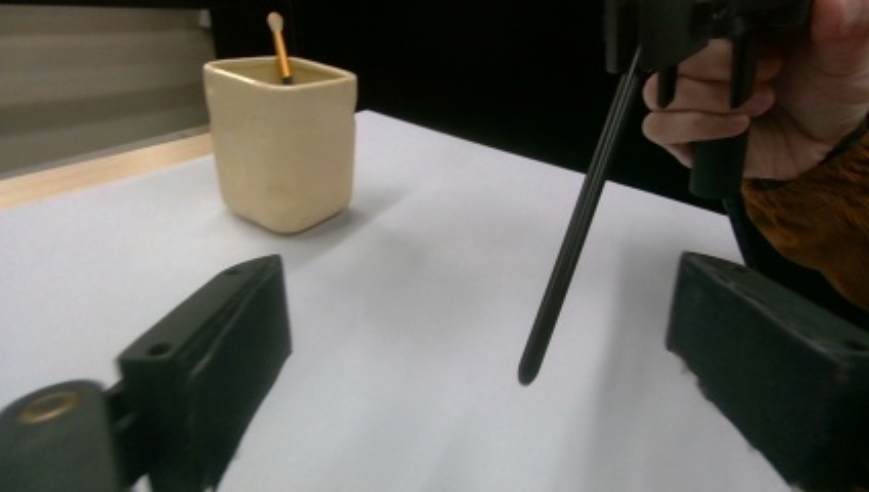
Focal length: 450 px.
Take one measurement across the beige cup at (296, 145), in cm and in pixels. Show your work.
Real size ≈ 9.6 cm
Edge pixels: (214, 145), (353, 145)
Size in the image = 353 - 214 = 139 px
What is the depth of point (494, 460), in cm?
19.9
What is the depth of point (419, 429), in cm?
20.7
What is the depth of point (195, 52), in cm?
147.2
